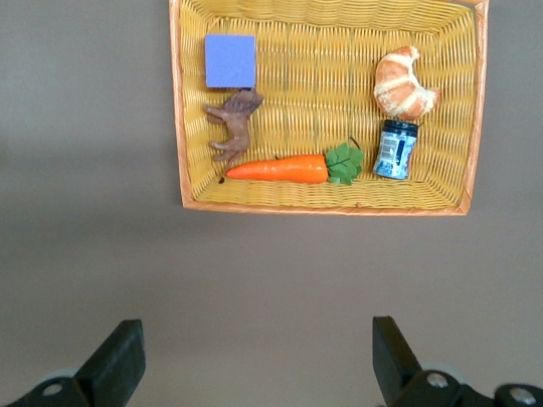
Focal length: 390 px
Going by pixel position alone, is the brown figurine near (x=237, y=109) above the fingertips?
yes
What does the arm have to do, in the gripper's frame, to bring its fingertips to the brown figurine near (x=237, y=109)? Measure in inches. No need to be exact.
2 left; 4 up; 15 forward
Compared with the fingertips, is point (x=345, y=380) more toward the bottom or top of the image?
bottom
